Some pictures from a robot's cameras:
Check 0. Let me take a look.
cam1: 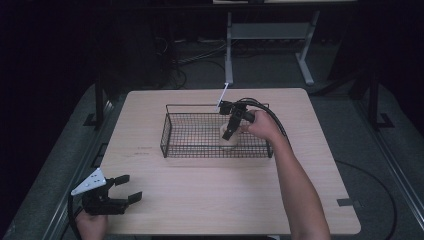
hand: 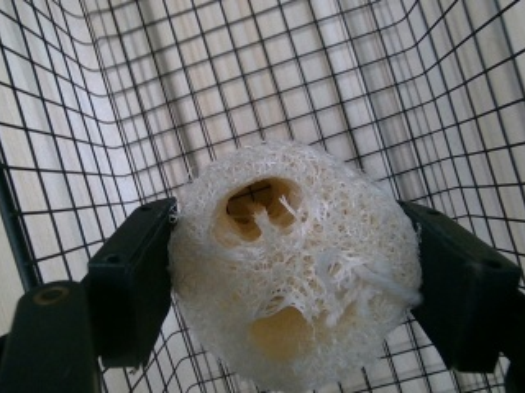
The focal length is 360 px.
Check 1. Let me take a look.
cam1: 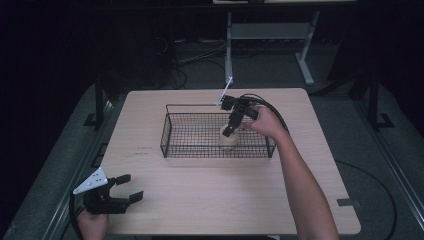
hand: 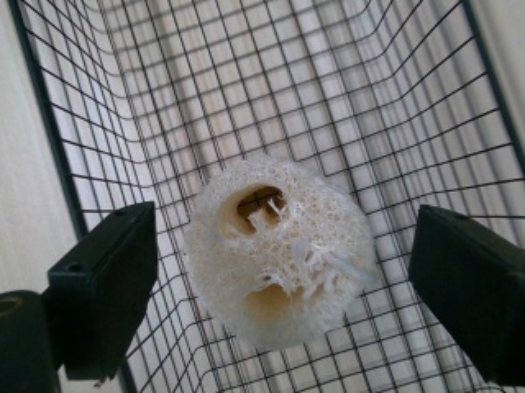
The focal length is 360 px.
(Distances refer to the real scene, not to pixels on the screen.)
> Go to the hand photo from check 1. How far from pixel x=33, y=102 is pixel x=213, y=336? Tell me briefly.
Close to 16.8 centimeters.
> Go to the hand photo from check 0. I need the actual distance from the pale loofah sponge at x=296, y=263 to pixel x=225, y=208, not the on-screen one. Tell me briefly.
My estimate is 2.1 centimeters.
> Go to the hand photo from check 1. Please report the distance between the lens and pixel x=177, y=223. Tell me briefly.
It's roughly 19.5 centimeters from the lens.
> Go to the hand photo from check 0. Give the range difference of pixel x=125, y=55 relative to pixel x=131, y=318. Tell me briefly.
10.0 centimeters farther.
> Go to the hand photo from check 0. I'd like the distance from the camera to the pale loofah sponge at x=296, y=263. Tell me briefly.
Its depth is about 7.8 centimeters.
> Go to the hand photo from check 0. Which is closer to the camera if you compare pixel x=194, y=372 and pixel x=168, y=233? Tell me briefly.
Pixel x=168, y=233 is the nearer one.
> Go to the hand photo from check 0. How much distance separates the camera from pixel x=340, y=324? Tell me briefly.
It's roughly 7.9 centimeters from the lens.
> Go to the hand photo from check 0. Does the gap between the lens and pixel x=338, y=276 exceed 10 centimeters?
no
